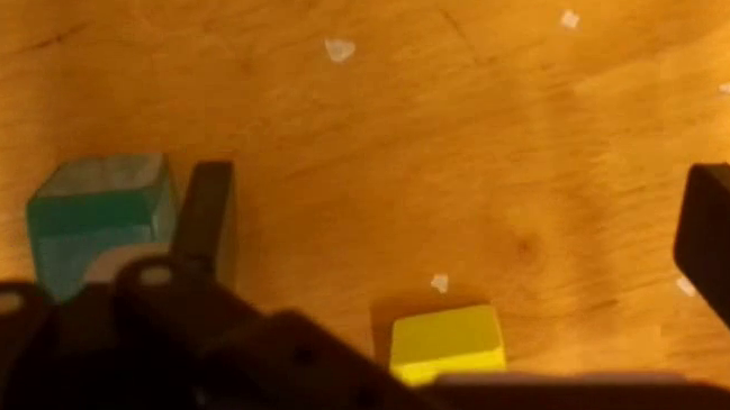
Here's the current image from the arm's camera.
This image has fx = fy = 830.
(1) Estimate depth: the yellow cube located at (447, 339). Give it in cm. Leave out the unit.
Solution: 22.7
(2) Can you tell how far the spot at (487, 312) is from the camera (cm)? Leave out the unit.
Solution: 23.4
(3) the depth at the spot at (409, 211) (cm)? Leave out the unit.
Solution: 22.8
(4) Estimate depth: the spot at (131, 70). Give it in cm. Leave out the unit.
Solution: 20.7
(5) What is the distance between the camera and the spot at (506, 237) (cm)? Leave out the unit.
Solution: 23.4
(6) how far away is the spot at (89, 89) from the camera in this shot
Give it in cm. Leave out the unit.
Solution: 20.7
